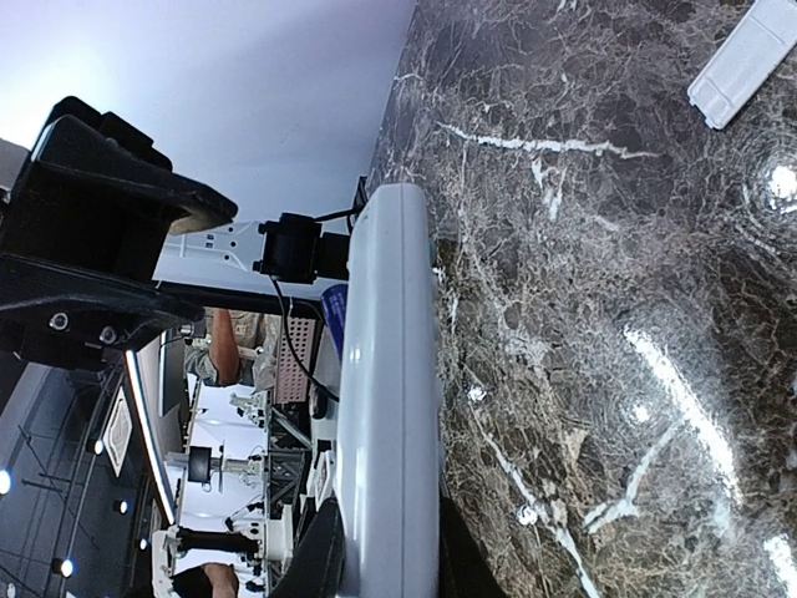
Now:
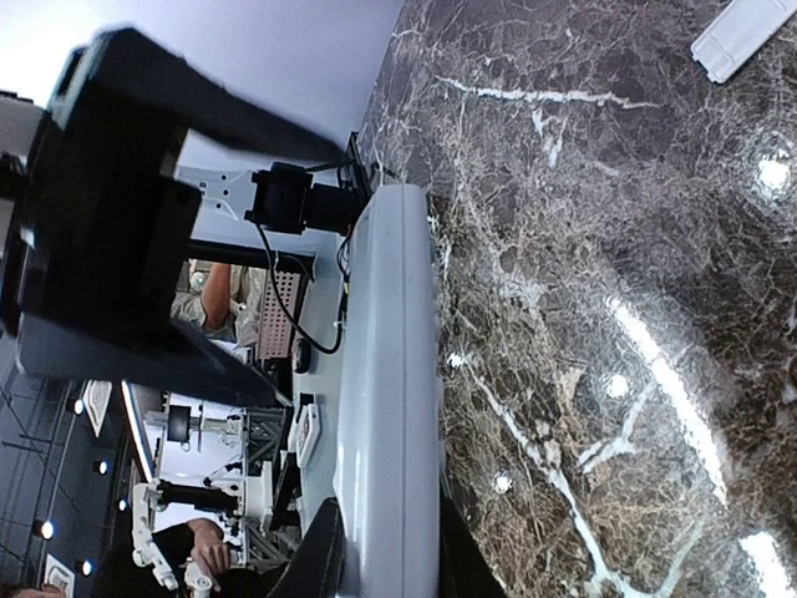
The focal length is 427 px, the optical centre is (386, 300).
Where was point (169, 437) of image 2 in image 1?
[190, 478]
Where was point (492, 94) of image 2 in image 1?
[492, 142]
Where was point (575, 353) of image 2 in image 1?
[580, 413]
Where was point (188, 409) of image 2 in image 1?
[209, 450]
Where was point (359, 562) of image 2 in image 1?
on the gripper
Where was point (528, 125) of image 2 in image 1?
[528, 175]
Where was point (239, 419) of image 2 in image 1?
[260, 459]
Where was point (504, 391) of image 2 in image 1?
[512, 449]
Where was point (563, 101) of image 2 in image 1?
[561, 151]
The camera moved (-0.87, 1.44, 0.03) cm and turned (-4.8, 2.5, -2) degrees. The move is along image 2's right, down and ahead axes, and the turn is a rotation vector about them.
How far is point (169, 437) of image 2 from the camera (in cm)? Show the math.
Match in image 1: (190, 478)
Lens distortion: too large to triangulate
Depth: about 316.4 cm
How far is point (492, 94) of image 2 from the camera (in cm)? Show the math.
Match in image 1: (492, 142)
Lens distortion: too large to triangulate
Depth: about 27.0 cm
